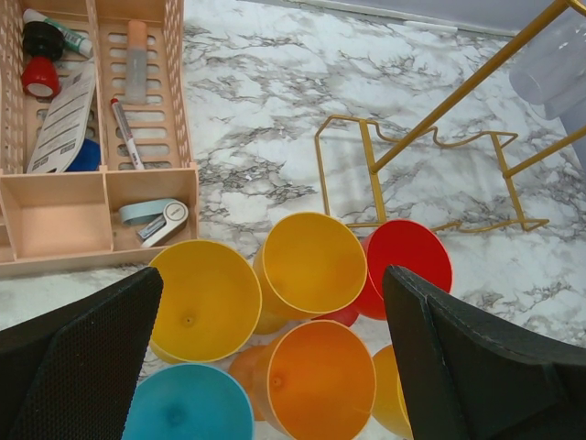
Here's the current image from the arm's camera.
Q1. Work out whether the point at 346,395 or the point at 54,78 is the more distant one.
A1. The point at 54,78

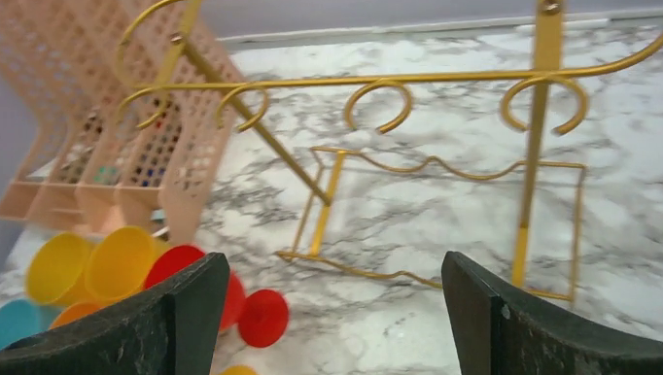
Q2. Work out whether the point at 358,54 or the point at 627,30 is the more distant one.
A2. The point at 358,54

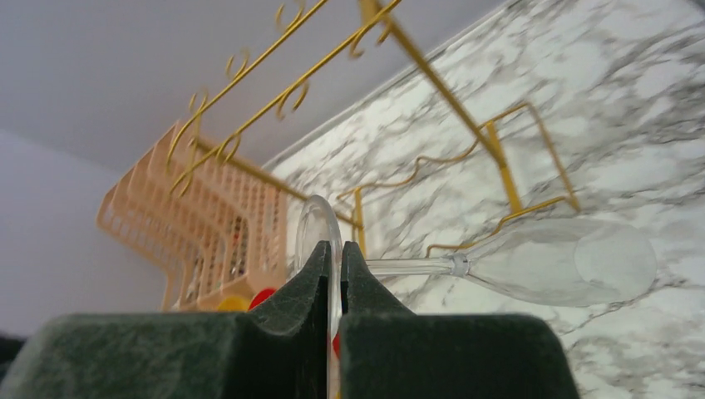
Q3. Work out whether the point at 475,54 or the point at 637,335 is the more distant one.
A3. The point at 475,54

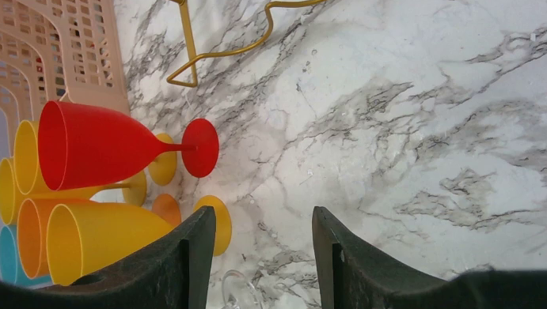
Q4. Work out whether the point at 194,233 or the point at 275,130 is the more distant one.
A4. The point at 275,130

